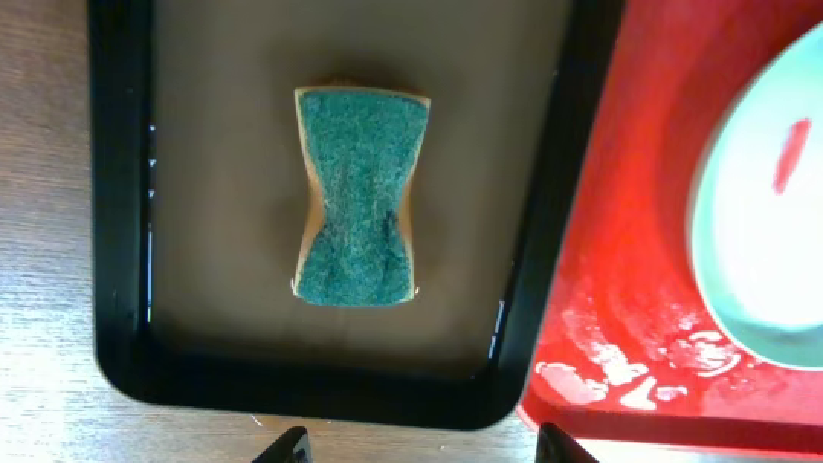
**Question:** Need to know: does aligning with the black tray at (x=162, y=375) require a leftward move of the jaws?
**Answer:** Yes.

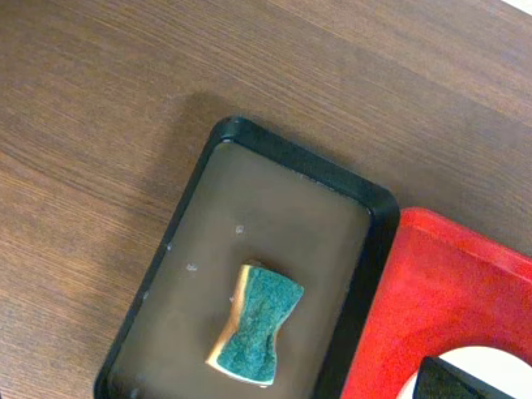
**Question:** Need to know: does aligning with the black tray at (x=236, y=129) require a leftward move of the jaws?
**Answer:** No.

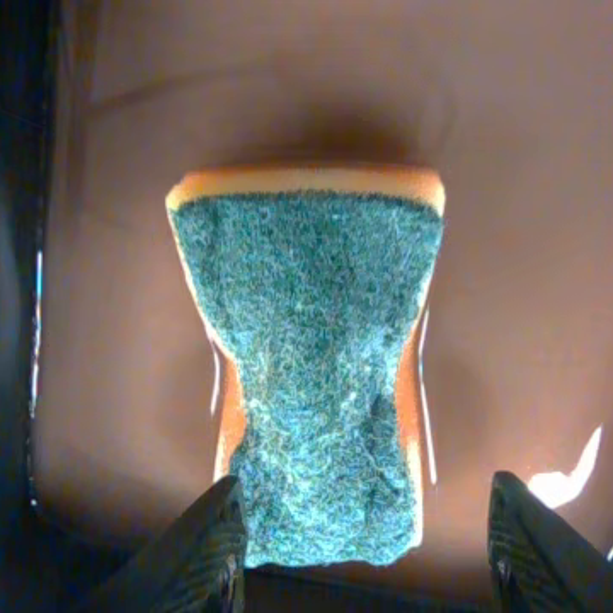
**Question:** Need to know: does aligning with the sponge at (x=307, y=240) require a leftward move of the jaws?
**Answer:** Yes.

